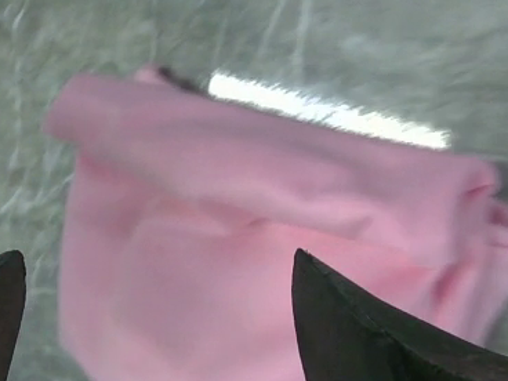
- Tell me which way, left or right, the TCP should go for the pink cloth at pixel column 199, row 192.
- Hmm, right.
